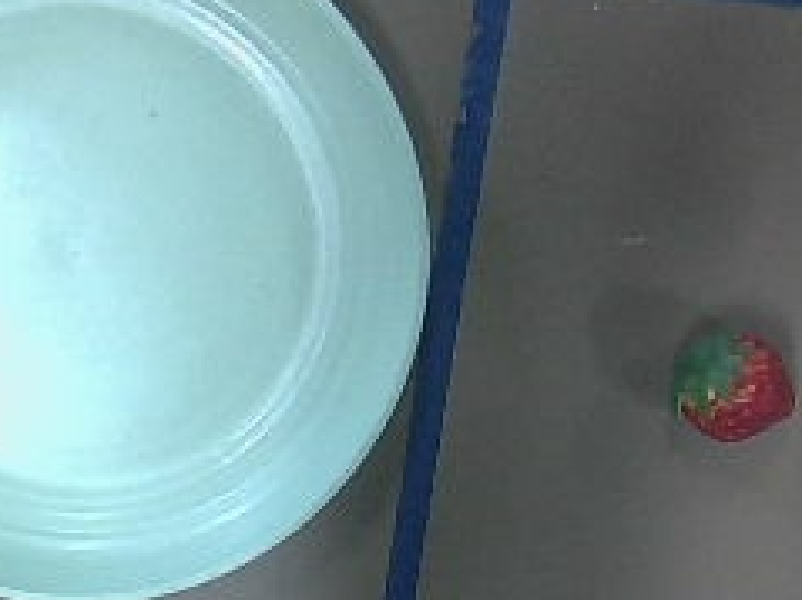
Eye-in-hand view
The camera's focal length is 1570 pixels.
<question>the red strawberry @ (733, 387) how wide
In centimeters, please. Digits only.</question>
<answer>3.1</answer>
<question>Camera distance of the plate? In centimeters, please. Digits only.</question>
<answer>44.3</answer>
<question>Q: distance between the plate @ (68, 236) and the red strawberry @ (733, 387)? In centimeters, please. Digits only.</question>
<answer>19.1</answer>
